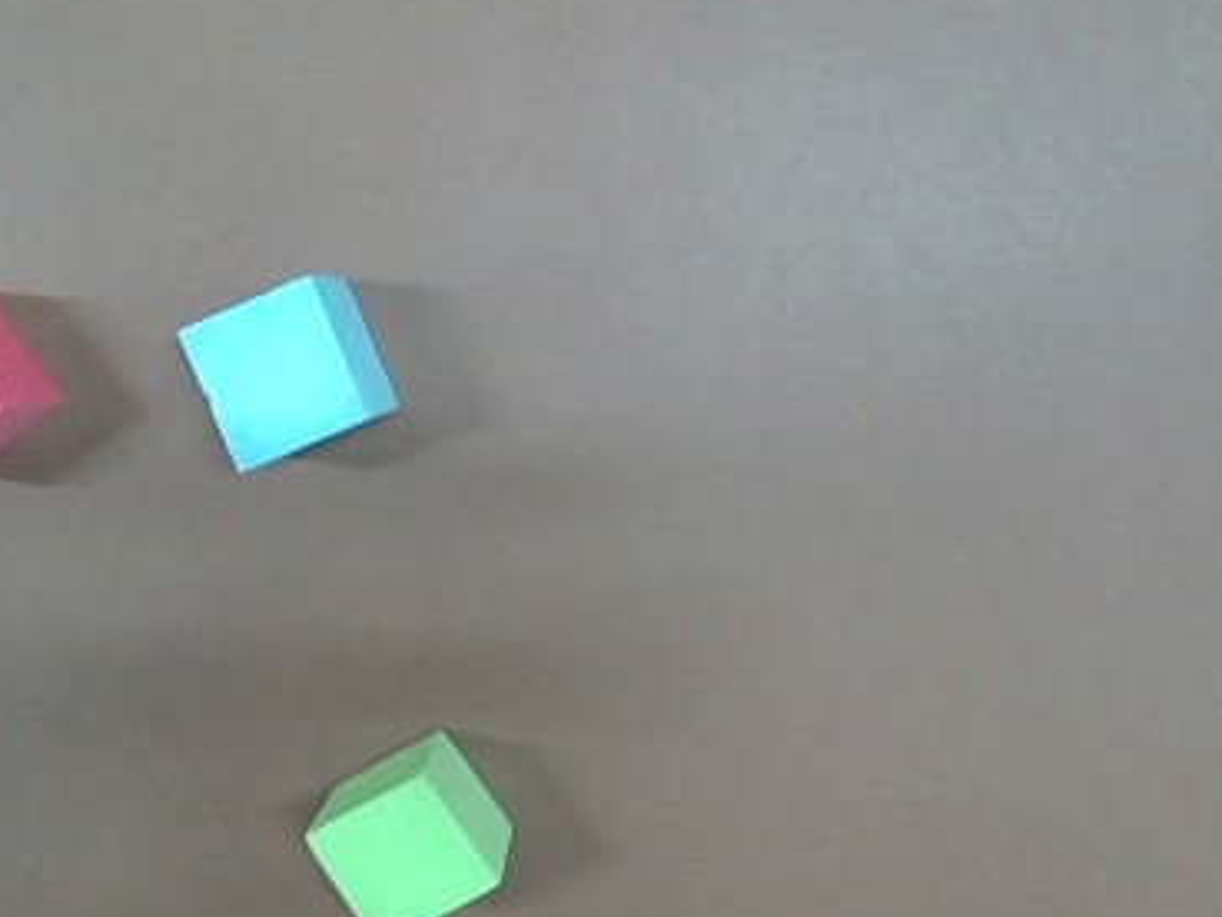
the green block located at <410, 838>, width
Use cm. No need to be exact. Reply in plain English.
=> The green block located at <410, 838> is approximately 7 centimetres in width.
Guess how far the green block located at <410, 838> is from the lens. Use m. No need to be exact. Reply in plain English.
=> The distance between the lens and the green block located at <410, 838> is 0.53 metres.
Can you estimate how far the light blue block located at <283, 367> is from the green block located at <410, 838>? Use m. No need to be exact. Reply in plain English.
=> Straight-line distance, the green block located at <410, 838> to the light blue block located at <283, 367>: 0.20 metres.
